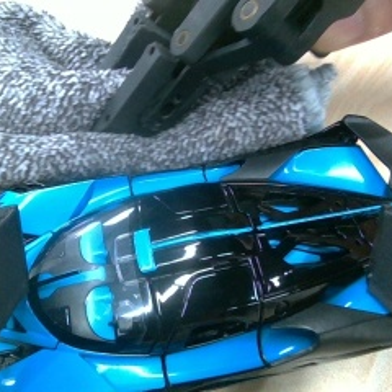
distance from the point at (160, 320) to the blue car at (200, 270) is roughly 15 mm
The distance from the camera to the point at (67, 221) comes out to 103 mm.
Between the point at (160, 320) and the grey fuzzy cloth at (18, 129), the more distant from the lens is the grey fuzzy cloth at (18, 129).
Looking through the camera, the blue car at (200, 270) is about 87 mm away.
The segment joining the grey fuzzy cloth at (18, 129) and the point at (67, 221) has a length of 37 mm.
